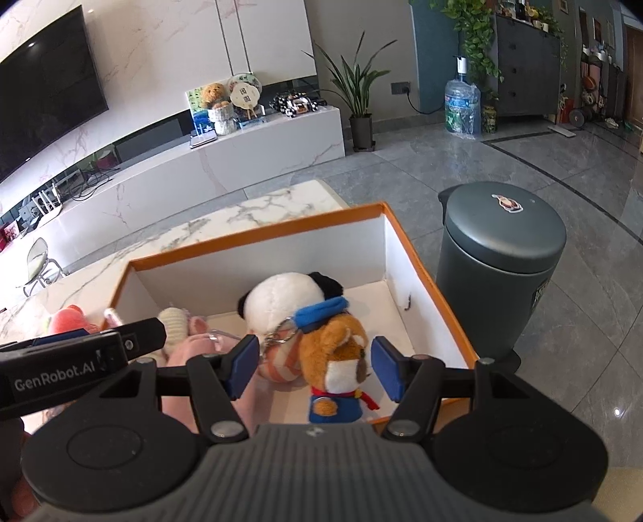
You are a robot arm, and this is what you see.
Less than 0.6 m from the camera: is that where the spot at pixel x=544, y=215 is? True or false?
True
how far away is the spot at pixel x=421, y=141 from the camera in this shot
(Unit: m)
1.71 m
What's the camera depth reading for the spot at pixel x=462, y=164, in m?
1.44 m
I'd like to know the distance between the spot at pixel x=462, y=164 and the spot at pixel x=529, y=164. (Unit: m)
0.48 m
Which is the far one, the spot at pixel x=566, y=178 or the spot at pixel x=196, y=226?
The spot at pixel x=566, y=178
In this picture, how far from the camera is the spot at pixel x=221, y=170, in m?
1.43 m
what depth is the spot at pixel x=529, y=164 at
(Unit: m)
1.39 m
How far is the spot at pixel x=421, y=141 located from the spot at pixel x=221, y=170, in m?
1.23 m
